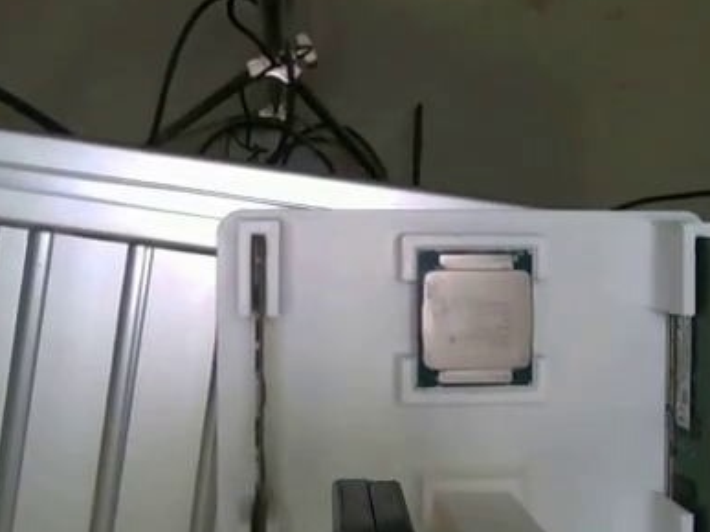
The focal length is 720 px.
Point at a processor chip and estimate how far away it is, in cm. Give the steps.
Position in the image: (474, 294)
Opposite edges: (476, 254), (476, 384)
Span in pixels = 384 - 254 = 130 px
Real span ≈ 5.0 cm
Distance = focal length * real span / span in pixels = 720 * 5.0 / 130 = 27.7 cm
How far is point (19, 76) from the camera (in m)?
1.115
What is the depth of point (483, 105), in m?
1.165
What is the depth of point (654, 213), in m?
0.292
